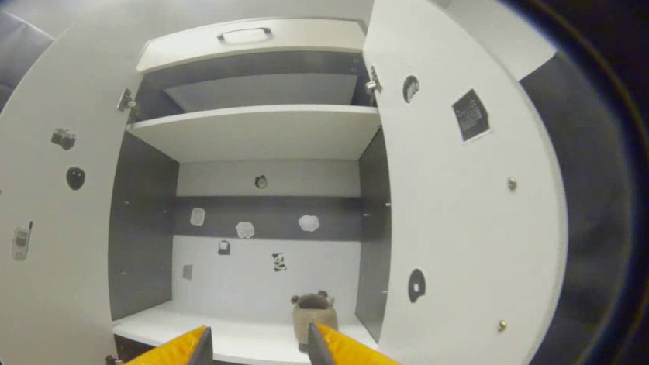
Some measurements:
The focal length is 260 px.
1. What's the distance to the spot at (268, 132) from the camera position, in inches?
The camera sees the spot at (268, 132) at a depth of 19.0 inches.
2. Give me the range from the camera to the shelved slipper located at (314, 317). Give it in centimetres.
Along the camera's viewing axis, the shelved slipper located at (314, 317) is 31.8 centimetres out.
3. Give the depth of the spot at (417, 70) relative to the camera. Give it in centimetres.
The estimated depth of the spot at (417, 70) from the camera is 23.9 centimetres.
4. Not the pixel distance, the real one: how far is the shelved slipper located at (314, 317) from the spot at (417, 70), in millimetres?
Between the shelved slipper located at (314, 317) and the spot at (417, 70), the distance is 392 millimetres.
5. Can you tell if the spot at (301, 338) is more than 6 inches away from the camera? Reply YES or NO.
YES.
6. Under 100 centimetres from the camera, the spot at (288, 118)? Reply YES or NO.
YES.
